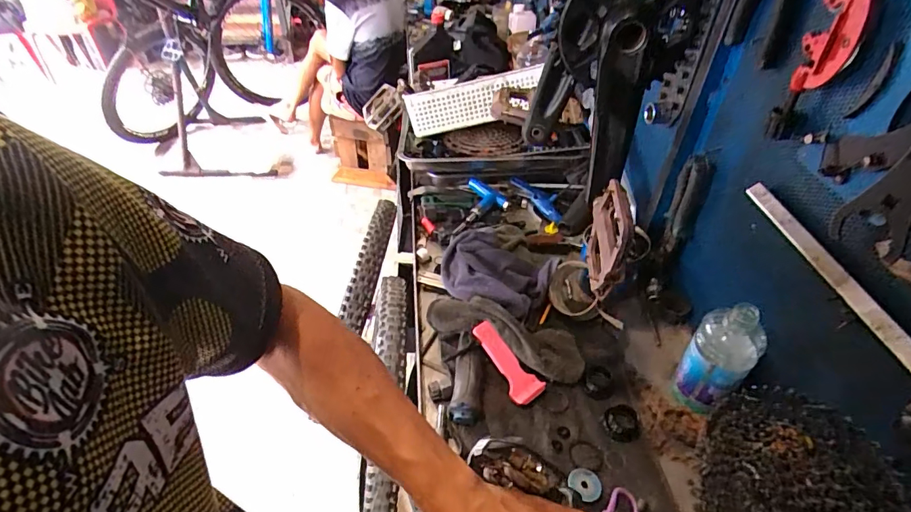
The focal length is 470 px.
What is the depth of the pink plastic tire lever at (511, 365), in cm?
63.3
